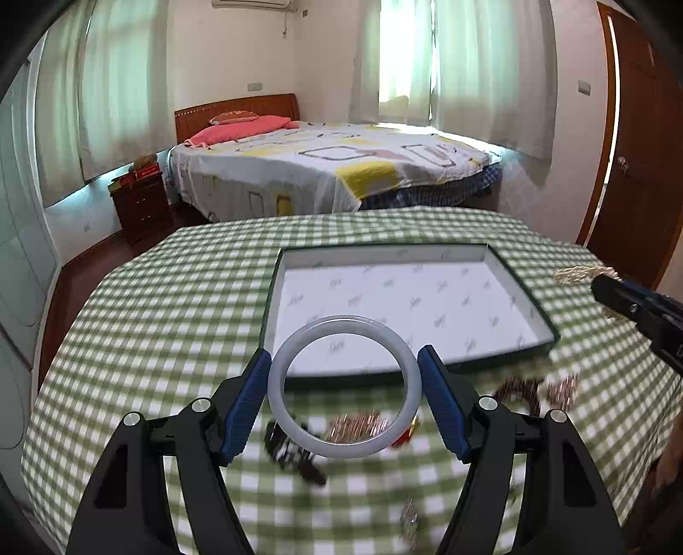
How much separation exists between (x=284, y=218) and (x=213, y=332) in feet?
1.228

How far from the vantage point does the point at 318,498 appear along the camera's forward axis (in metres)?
0.152

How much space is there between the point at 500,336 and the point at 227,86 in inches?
112.06

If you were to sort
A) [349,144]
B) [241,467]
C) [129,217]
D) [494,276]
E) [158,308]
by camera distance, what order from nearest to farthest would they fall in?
[241,467] → [158,308] → [494,276] → [349,144] → [129,217]

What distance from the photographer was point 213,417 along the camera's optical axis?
0.067 meters

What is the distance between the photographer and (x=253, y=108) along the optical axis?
2.063 metres

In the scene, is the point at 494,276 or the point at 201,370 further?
the point at 494,276

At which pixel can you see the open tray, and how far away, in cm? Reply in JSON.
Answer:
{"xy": [530, 302], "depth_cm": 28.2}

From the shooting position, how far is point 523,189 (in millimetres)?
1379

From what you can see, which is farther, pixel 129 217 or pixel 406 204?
pixel 129 217

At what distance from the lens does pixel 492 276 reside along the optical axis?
36.9 centimetres

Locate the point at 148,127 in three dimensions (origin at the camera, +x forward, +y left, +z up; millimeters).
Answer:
(1401, 1626, 1310)

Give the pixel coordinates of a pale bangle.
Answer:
(344,444)

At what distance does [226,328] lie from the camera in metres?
0.291

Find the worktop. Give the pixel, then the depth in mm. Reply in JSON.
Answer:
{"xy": [171, 299], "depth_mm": 331}

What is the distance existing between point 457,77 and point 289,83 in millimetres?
1915

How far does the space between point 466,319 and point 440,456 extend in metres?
0.175

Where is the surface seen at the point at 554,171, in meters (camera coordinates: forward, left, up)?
(1.153, -1.342, 0.735)

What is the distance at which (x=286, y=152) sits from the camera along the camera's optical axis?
2.672ft

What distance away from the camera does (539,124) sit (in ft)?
3.353
